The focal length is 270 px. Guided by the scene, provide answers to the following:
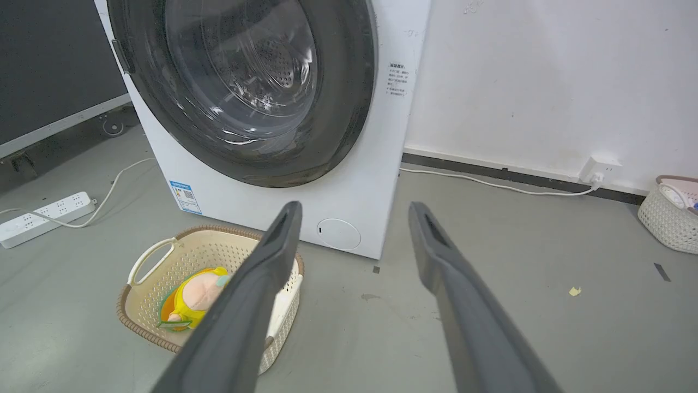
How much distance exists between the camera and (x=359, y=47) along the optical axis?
356 millimetres

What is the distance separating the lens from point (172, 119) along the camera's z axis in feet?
1.764

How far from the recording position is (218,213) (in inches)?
29.37

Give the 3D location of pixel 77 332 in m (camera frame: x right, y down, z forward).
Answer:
(-0.577, 0.297, 0.538)

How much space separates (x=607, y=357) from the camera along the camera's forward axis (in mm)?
537

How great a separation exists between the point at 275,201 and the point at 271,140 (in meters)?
0.176

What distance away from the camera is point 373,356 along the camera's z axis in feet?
1.764

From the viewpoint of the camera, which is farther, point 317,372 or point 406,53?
point 317,372

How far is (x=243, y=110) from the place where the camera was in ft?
1.861

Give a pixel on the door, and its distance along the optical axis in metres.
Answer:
(349, 108), 0.408 metres

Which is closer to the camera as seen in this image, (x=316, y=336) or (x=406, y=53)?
(x=406, y=53)

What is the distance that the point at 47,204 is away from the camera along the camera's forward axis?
32.97 inches

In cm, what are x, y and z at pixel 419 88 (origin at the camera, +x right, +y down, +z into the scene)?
(24.5, -36.1, 91.3)

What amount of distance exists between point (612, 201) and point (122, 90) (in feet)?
6.657

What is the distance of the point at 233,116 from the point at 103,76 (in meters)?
0.944

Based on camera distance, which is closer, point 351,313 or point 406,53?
point 406,53

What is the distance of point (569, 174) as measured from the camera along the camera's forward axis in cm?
94.3

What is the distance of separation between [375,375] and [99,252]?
2.548 feet
